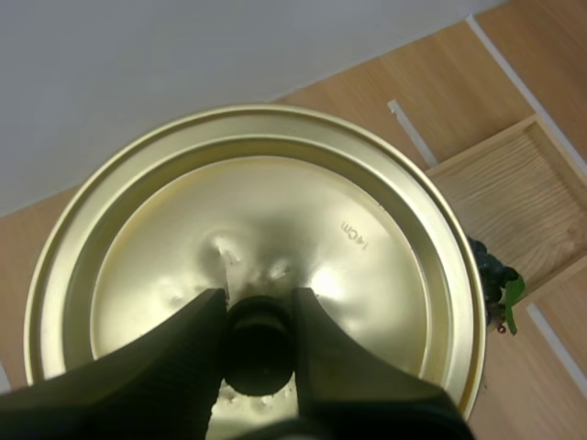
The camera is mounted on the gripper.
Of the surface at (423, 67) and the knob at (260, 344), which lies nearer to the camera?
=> The knob at (260, 344)
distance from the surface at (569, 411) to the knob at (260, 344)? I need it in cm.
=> 38.0 cm
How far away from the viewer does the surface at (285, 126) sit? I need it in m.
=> 0.149 m
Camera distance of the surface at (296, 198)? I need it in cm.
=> 15.1 cm
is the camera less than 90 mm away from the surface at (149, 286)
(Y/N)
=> N
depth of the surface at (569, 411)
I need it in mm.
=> 337 mm
